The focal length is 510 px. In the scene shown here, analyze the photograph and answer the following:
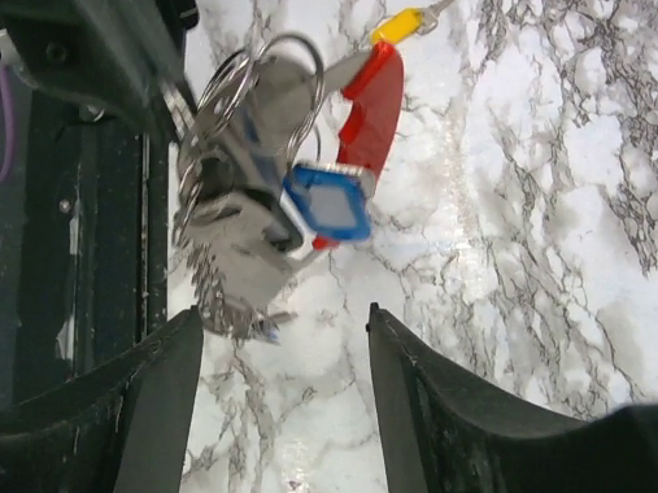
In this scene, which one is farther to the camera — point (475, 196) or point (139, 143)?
point (139, 143)

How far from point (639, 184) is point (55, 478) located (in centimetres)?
42.5

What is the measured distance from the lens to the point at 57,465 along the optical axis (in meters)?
0.061

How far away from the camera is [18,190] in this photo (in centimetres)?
49.3

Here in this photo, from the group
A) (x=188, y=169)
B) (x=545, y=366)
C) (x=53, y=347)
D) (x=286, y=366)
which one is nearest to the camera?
(x=188, y=169)

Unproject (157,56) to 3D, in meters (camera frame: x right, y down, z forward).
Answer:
(-0.038, -0.042, 0.112)

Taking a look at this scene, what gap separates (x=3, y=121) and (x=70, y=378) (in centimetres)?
28.3

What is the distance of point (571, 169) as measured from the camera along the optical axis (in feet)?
1.304

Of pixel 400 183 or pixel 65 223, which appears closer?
pixel 400 183

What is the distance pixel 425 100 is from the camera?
0.433m

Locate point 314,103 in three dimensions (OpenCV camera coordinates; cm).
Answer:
(-0.3, -3.3, 11.8)

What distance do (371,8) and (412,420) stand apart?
44.4 centimetres

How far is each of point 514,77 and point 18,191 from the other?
18.64 inches

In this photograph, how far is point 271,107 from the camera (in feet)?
0.376

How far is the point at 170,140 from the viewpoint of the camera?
0.115 metres

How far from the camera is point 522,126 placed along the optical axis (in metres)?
0.412

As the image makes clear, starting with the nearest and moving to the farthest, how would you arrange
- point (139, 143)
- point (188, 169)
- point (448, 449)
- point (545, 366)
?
1. point (448, 449)
2. point (188, 169)
3. point (545, 366)
4. point (139, 143)

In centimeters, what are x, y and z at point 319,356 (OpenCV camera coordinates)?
(-0.7, 8.7, 40.2)

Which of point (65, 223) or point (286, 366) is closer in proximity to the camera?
point (286, 366)

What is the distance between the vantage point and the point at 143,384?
94mm

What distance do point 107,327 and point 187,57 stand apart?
0.876 feet

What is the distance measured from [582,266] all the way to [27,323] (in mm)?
475

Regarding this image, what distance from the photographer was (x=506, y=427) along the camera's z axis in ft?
0.217
